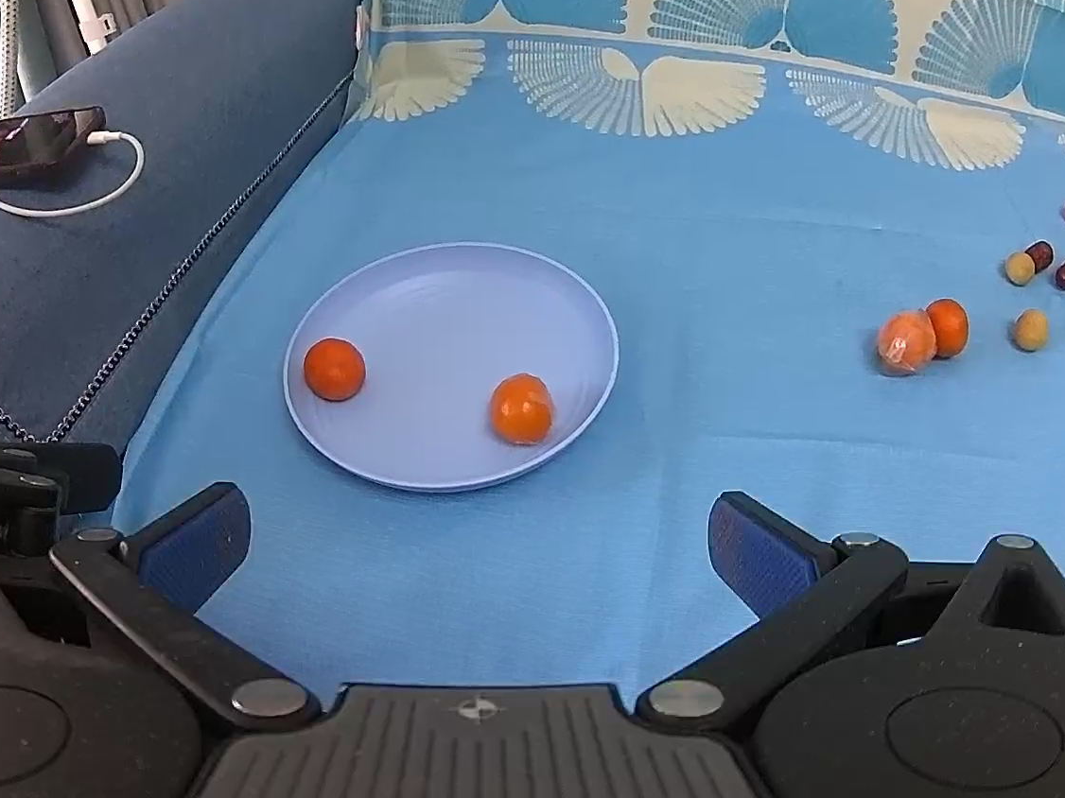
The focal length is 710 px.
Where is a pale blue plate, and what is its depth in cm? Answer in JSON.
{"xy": [441, 322], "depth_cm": 46.8}
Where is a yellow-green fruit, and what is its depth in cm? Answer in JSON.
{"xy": [1030, 331], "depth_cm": 38.8}
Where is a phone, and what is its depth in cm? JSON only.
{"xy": [10, 152], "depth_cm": 37.9}
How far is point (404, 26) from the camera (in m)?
0.74
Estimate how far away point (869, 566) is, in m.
0.08
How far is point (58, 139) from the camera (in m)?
0.39
